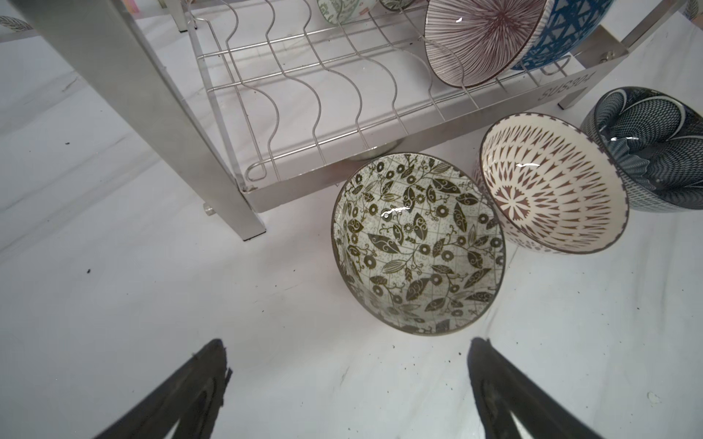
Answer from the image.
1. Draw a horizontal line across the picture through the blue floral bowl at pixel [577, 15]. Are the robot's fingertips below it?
yes
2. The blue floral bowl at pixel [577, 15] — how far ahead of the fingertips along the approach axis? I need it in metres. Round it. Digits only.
0.19
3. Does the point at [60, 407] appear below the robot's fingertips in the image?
yes
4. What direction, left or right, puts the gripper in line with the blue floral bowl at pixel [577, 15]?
right
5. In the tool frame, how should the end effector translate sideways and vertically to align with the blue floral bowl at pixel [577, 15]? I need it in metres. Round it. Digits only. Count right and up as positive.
0.20, 0.13
